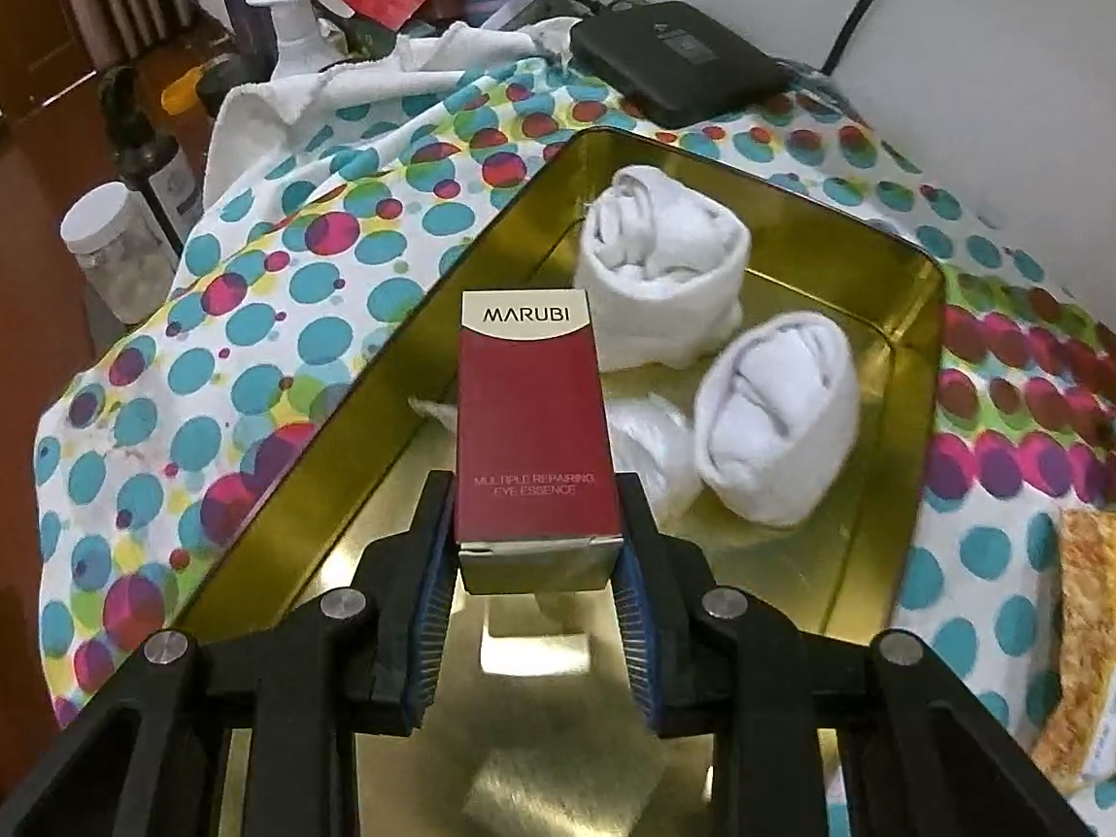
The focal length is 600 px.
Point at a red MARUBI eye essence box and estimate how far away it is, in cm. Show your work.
Pixel: (531, 427)
Edge pixels: (456, 442), (609, 442)
Size in pixels = 609 - 456 = 153 px
Physical size ≈ 2.8 cm
Distance = focal length × physical size / size in pixels = 600 × 2.8 / 153 = 11.0 cm
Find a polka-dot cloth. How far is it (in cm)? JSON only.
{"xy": [303, 282], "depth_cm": 25.7}
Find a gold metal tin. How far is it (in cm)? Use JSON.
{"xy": [876, 456], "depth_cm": 18.8}
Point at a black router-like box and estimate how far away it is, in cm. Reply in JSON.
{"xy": [682, 53], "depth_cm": 32.3}
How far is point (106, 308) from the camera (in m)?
0.451
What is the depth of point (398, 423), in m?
0.188
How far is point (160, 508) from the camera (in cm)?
19.2
